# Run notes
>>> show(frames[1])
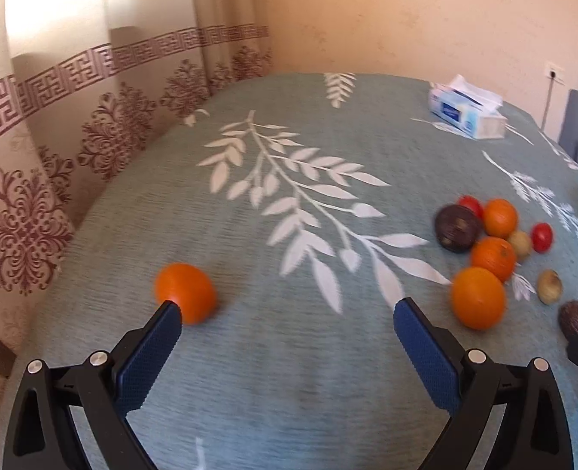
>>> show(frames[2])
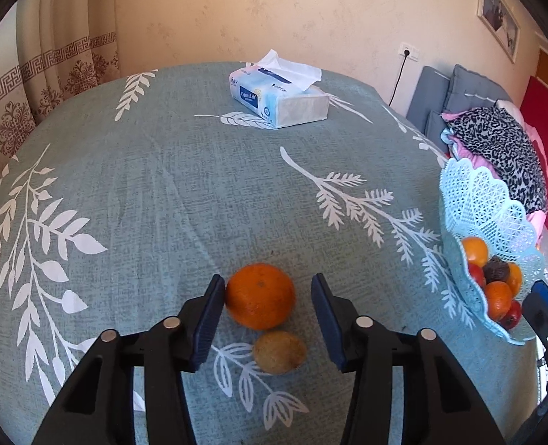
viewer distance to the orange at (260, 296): 10.8 cm.
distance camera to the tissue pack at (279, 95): 22.3 cm.
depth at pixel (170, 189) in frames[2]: 17.8 cm.
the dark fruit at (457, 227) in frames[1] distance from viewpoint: 17.7 cm.
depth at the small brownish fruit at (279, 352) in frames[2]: 9.7 cm.
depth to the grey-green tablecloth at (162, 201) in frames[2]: 17.0 cm.
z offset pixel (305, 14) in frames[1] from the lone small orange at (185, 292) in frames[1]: 66.8 cm.
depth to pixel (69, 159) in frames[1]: 25.9 cm.
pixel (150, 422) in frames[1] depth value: 10.8 cm.
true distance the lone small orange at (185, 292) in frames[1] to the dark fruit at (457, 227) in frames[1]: 19.8 cm.
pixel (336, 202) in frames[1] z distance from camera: 23.6 cm.
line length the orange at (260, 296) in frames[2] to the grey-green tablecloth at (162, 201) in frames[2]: 12.0 cm.
